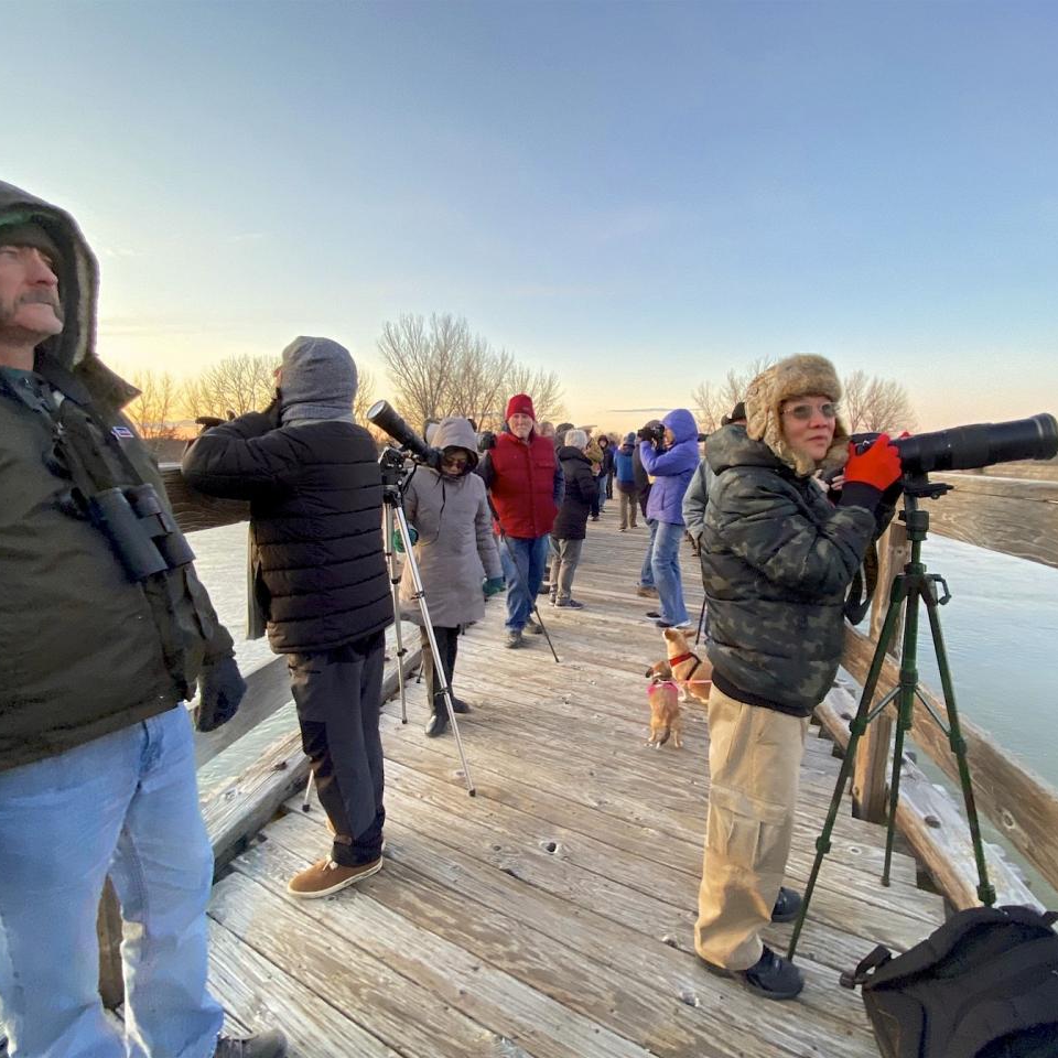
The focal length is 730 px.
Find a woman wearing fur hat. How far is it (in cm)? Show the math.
Location: (774, 644)
Edges: (741, 976), (808, 356)
Span in pixels = √((808 − 741)² + (976 − 356)²) = 624 px
Actual span ≈ 142.0 cm
Depth = focal length × actual span / span in pixels = 730 × 142.0 / 624 = 166.1 cm
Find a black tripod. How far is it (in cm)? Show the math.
Location: (906, 699)
Edges: (791, 957), (927, 478)
Span in pixels = √((927 − 791)² + (957 − 478)²) = 498 px
Actual span ≈ 112.6 cm
Depth = focal length × actual span / span in pixels = 730 × 112.6 / 498 = 165.1 cm
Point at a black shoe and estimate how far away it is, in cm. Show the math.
Location: (766, 975)
Edges: (698, 960), (806, 982)
Span in pixels = √((806 − 698)² + (982 − 960)²) = 110 px
Actual span ≈ 25.9 cm
Depth = focal length × actual span / span in pixels = 730 × 25.9 / 110 = 171.9 cm
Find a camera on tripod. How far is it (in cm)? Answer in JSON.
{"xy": [973, 444], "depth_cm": 152.6}
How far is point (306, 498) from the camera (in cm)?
182.9
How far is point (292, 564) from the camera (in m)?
1.856
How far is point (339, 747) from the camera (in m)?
1.938
